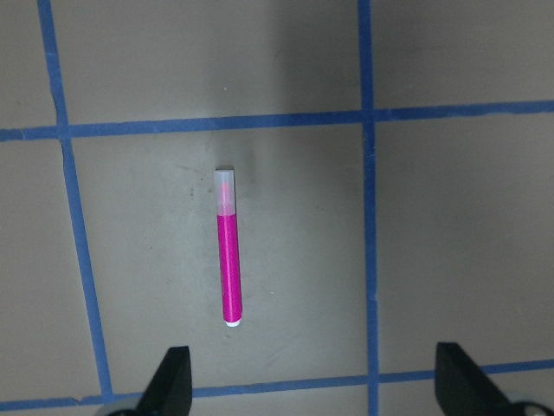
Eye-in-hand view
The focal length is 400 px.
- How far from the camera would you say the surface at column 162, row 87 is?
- 29.9 centimetres.
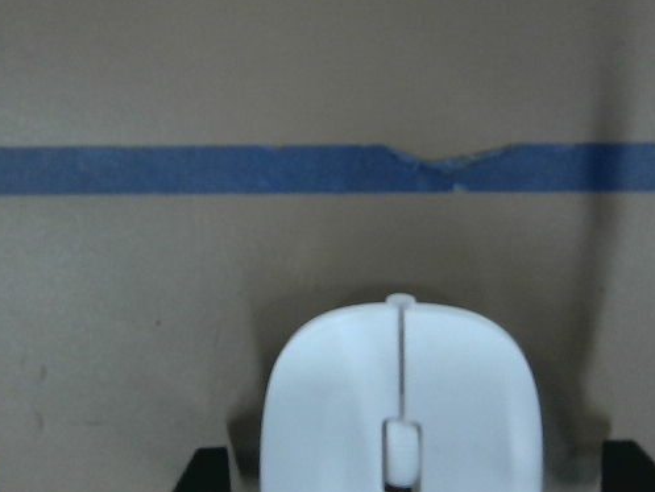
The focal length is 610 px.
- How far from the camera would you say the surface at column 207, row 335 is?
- 13.9 centimetres.
